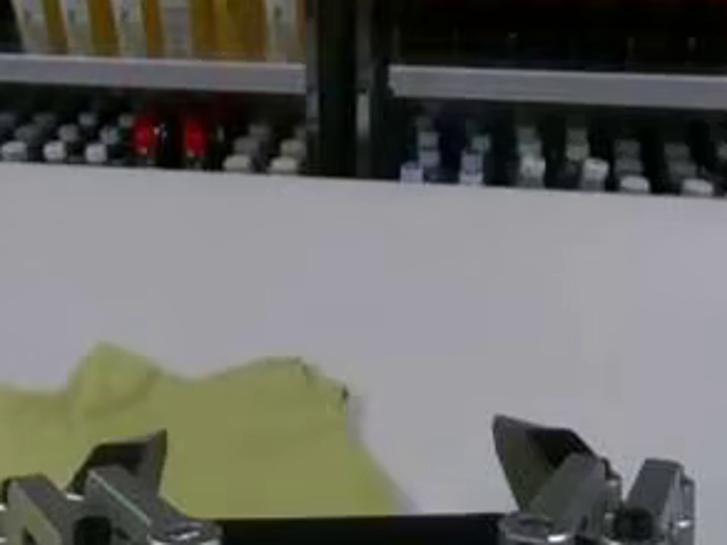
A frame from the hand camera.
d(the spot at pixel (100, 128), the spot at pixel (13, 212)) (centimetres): 75.1
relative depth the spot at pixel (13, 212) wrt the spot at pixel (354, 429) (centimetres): 18.3
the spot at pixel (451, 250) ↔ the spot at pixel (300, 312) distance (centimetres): 11.8
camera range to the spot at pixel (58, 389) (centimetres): 41.8
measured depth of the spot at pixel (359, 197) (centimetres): 60.2
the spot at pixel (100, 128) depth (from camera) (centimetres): 128.9
